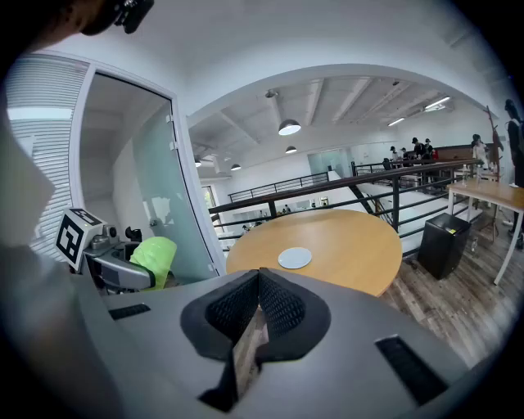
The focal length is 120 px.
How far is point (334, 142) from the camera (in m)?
5.31
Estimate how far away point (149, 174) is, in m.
1.18
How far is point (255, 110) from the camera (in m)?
3.45
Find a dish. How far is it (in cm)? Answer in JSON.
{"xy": [294, 257], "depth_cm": 52.9}
